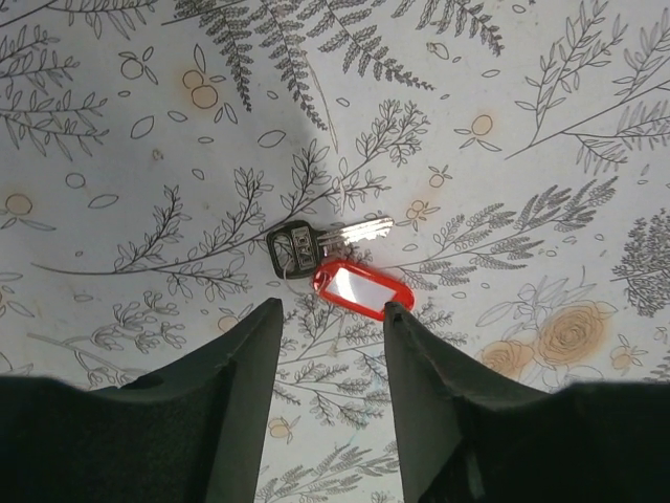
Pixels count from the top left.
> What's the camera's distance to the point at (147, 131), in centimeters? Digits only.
14.2
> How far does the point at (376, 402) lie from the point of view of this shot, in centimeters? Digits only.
21.1
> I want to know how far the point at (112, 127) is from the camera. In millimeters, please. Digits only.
140
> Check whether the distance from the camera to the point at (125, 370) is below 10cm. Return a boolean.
false
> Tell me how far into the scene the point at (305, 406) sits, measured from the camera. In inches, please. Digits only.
8.0
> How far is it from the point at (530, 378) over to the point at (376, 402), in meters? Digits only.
0.087
